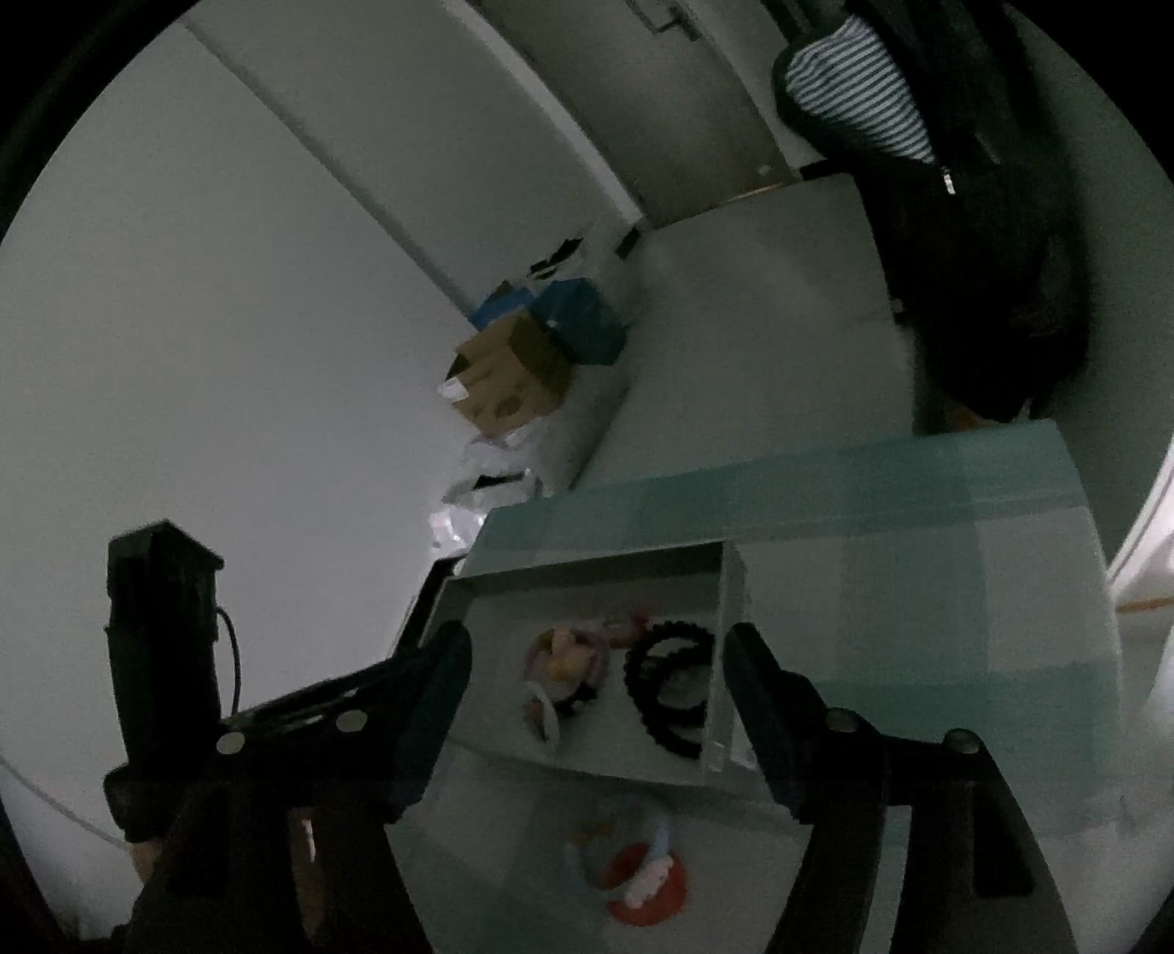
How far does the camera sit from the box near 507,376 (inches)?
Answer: ~40.0 inches.
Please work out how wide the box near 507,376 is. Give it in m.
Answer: ~0.293 metres.
